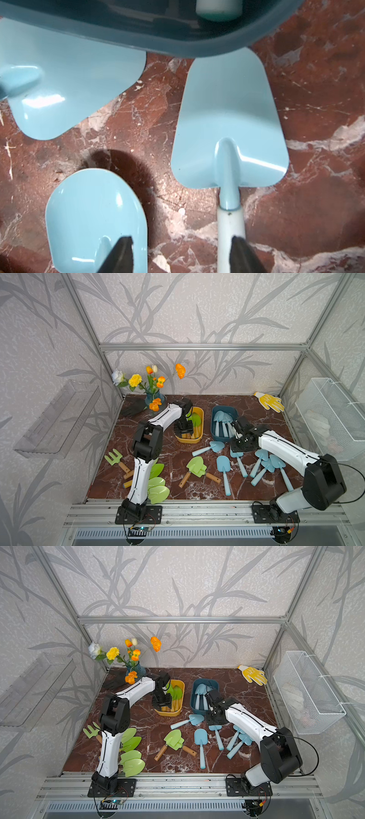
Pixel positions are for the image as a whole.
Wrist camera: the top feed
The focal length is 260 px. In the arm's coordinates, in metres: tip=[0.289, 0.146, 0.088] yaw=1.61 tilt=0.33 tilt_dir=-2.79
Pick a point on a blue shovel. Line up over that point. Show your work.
Blue shovel: pixel (230, 116)
Spot straight below the gripper: (194, 164)
Error right in the image ~ 0.022 m
Error up in the image ~ 0.032 m
Image right, in the arm's axes = (cos(yaw), sin(yaw)) = (cos(1.61), sin(1.61)) = (-0.039, 0.999)
Image up, in the arm's axes = (-sin(yaw), cos(yaw)) = (-0.999, -0.039)
Move = error right * image right + error up * image up = 0.022 * (-0.039, 0.999) + 0.032 * (-0.999, -0.039) = (-0.033, 0.021) m
Target = tip + move = (0.289, 0.146) + (-0.033, 0.021) = (0.256, 0.167) m
Distance to move = sqrt((-0.033)**2 + 0.021**2) = 0.039 m
Already lined up (within 0.02 m)? 0.039 >= 0.02, so no
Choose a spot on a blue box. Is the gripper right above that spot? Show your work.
Blue box: pixel (99, 28)
Spot straight below the gripper: (194, 164)
Error right in the image ~ -0.035 m
Error up in the image ~ 0.075 m
Image right, in the arm's axes = (cos(yaw), sin(yaw)) = (cos(1.61), sin(1.61)) = (-0.039, 0.999)
Image up, in the arm's axes = (-sin(yaw), cos(yaw)) = (-0.999, -0.039)
Move = error right * image right + error up * image up = -0.035 * (-0.039, 0.999) + 0.075 * (-0.999, -0.039) = (-0.074, -0.038) m
Target = tip + move = (0.289, 0.146) + (-0.074, -0.038) = (0.215, 0.108) m
Distance to move = sqrt((-0.074)**2 + (-0.038)**2) = 0.083 m
Lined up (within 0.02 m)? 0.083 >= 0.02, so no
